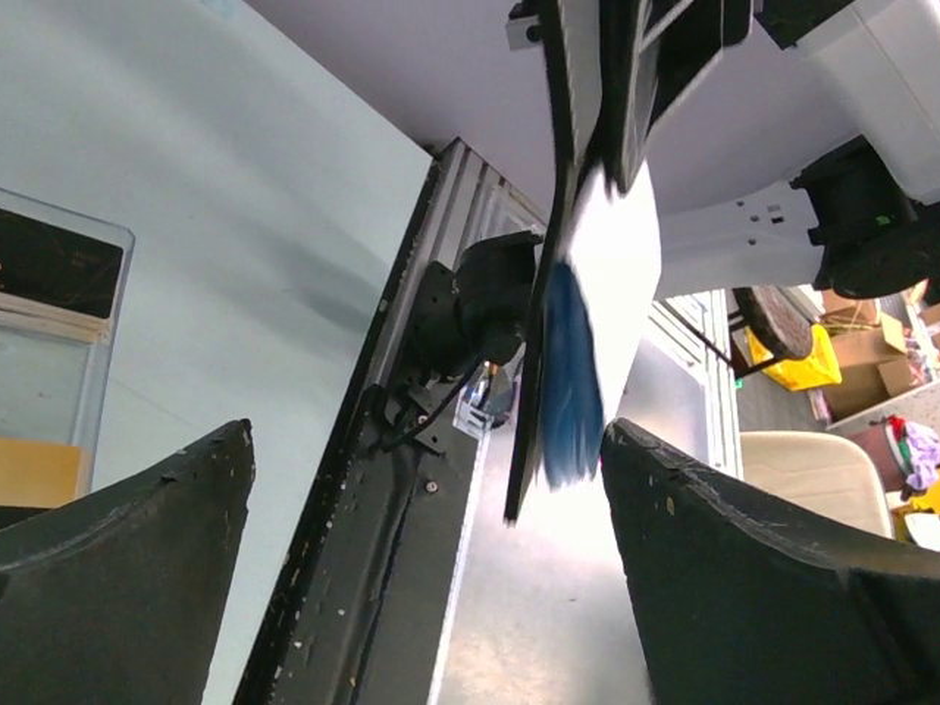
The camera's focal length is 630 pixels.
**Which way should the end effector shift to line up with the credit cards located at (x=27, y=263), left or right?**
Left

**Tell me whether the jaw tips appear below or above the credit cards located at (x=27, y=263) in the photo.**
Below

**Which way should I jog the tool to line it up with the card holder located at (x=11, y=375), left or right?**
Left

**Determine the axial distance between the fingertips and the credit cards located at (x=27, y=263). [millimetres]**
Approximately 189 mm

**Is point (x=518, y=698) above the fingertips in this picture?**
No

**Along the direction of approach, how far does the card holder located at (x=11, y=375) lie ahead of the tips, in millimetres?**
Approximately 150 mm

